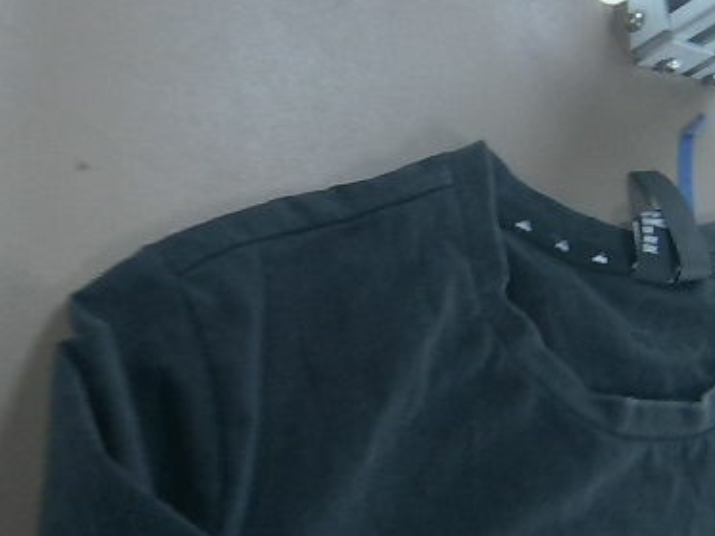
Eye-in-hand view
Need depth of the point at x=387, y=317 from the camera. [centimetres]
Estimated at 31.6 centimetres.
what's the real distance the point at x=583, y=29 to the point at x=662, y=154
[centimetres]
I get 6.7 centimetres.
How far is the point at x=714, y=335 from where the picture was taken? [centimetres]
The depth is 40.2 centimetres.
checking depth order, the point at x=333, y=331 or the point at x=662, y=154 nearer the camera?
The closer one is the point at x=333, y=331.
Camera distance of the point at x=502, y=185? [centimetres]
36.6 centimetres from the camera.
